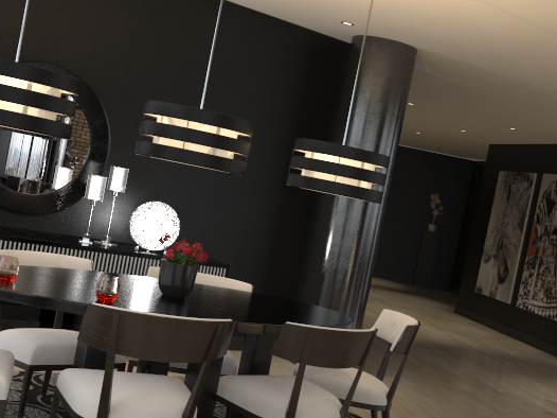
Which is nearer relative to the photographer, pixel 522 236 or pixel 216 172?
pixel 216 172

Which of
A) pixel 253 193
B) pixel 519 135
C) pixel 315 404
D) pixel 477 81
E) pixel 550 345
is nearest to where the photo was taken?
pixel 315 404

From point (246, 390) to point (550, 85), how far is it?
4.74 meters

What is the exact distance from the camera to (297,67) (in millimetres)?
7825

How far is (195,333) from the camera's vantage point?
3.86 m

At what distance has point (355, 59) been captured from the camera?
25.0 feet

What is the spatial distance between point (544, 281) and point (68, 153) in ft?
23.9

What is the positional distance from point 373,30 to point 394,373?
9.66 ft

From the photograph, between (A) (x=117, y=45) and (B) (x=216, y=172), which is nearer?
(A) (x=117, y=45)

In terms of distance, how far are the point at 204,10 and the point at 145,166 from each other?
1.27 metres

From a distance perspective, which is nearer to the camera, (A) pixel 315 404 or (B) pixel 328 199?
(A) pixel 315 404

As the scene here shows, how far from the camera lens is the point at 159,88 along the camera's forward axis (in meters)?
7.17

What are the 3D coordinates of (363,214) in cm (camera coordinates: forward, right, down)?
(755, 69, 5)

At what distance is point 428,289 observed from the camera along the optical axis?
18534 mm

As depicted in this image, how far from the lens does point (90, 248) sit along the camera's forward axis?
638 centimetres

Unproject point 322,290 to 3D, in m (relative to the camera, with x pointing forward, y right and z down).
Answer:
(7.58, 0.36, 0.66)

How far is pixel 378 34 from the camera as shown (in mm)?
7409

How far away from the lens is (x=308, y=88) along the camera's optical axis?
7.92 metres

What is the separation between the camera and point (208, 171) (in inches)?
295

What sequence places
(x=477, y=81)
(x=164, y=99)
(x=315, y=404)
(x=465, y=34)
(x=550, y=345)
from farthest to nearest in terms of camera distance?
(x=550, y=345), (x=477, y=81), (x=164, y=99), (x=465, y=34), (x=315, y=404)

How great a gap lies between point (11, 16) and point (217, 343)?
11.4ft

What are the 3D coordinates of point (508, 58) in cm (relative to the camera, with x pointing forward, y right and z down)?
(721, 180, -118)

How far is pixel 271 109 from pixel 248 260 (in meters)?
1.25
